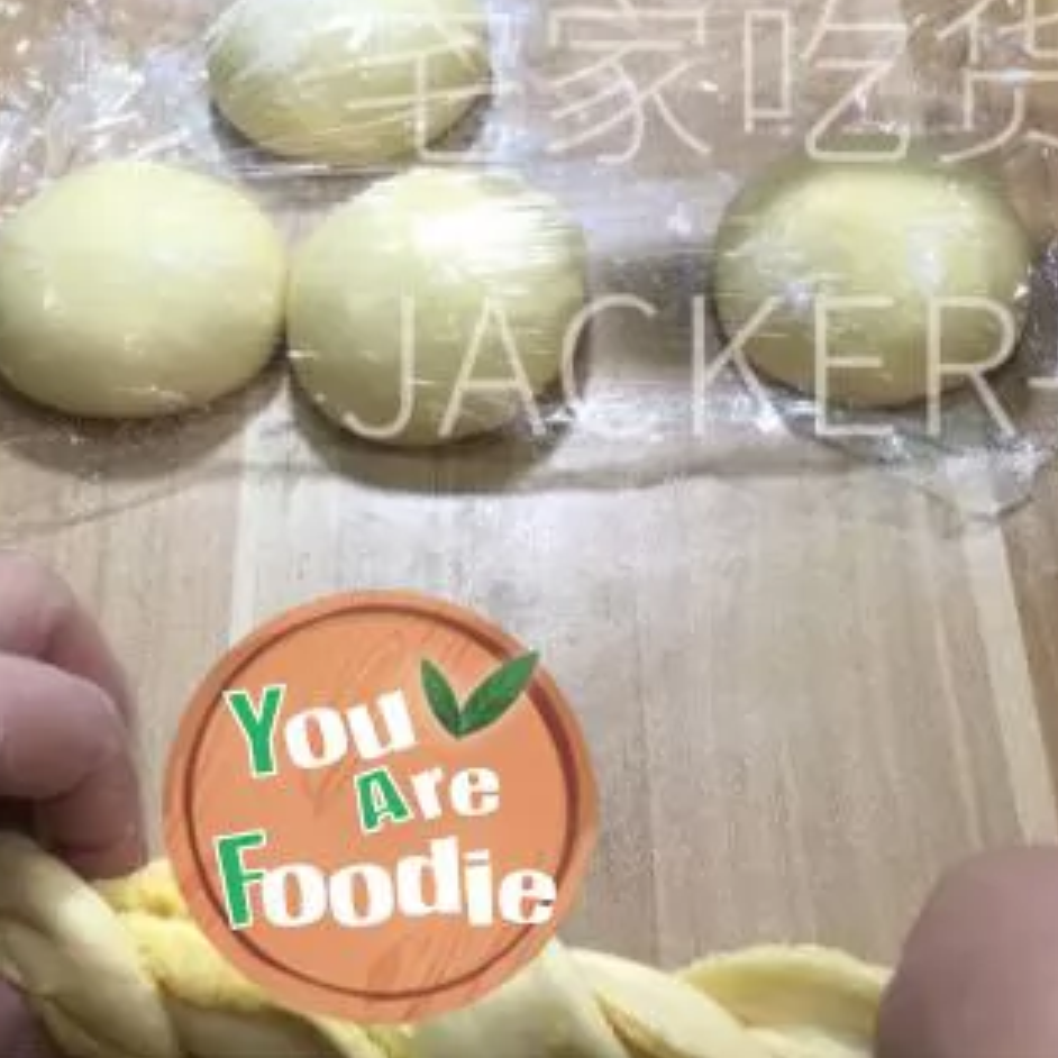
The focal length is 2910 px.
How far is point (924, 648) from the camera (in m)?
0.719
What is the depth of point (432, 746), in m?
0.693
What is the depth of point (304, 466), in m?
0.759
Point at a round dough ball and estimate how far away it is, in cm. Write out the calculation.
Pixel: (877, 264)
Edges: (716, 281), (1029, 274)
Apparent size = √((1029 − 716)² + (281 − 274)²) = 313 px
Real size ≈ 8.0 cm
Distance = focal length × real size ÷ apparent size = 2910 × 8.0 ÷ 313 = 74.4 cm
